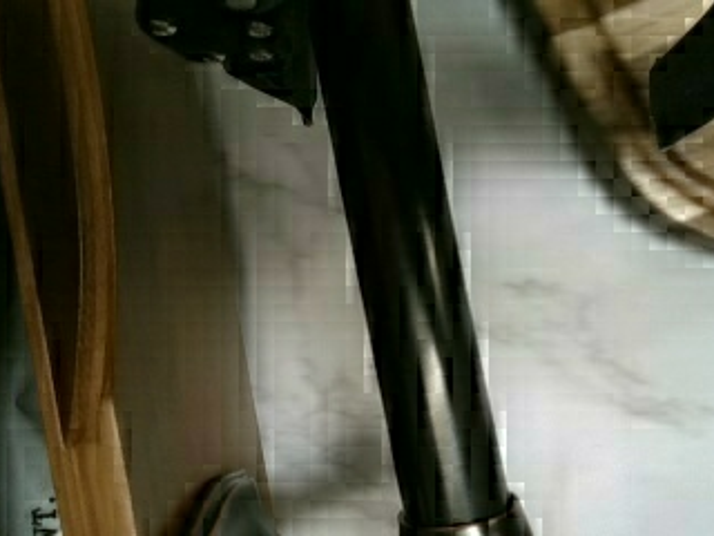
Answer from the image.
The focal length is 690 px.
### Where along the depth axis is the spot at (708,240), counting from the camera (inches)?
8 in

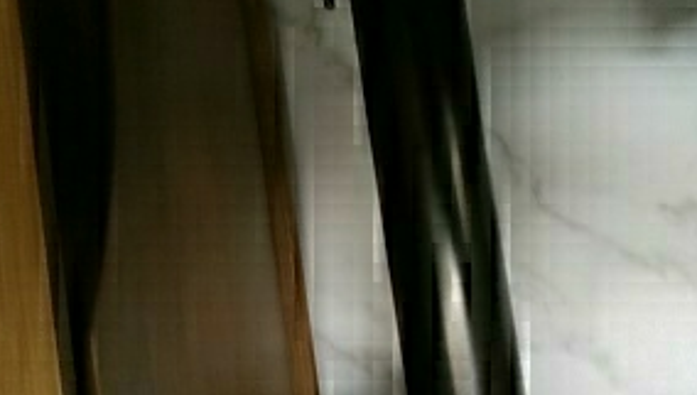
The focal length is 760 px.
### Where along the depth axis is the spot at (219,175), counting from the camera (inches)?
7 in

